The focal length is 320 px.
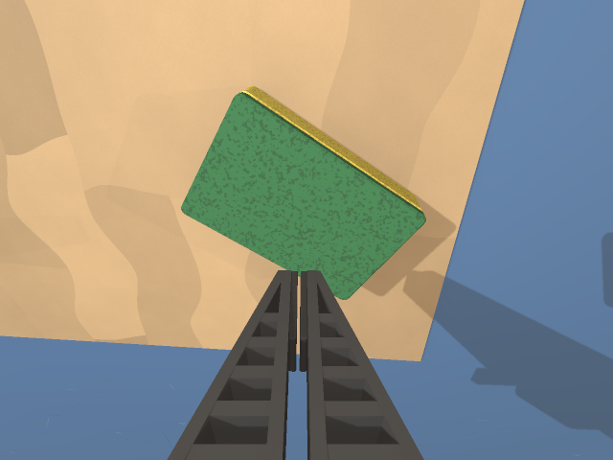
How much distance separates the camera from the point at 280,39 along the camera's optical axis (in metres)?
0.131

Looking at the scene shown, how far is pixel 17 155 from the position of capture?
0.550ft

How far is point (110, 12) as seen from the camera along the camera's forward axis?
0.429 feet

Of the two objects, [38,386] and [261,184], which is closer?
[261,184]

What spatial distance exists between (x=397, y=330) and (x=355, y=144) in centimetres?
13.1

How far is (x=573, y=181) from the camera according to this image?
0.154 meters

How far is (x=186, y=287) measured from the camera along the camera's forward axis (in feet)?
0.683

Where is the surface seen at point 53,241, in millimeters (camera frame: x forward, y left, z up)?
(196, 157, -7)

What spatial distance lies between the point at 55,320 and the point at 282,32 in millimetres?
254

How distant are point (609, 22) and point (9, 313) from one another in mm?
383

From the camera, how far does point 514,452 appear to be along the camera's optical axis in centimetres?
28.6

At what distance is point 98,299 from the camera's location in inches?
8.67

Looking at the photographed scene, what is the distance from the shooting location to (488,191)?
0.524ft

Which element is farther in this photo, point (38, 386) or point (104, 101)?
point (38, 386)

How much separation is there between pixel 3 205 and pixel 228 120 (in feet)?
0.528

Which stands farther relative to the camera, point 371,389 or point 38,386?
point 38,386

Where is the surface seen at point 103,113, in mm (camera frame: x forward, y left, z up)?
(152, 98, 56)
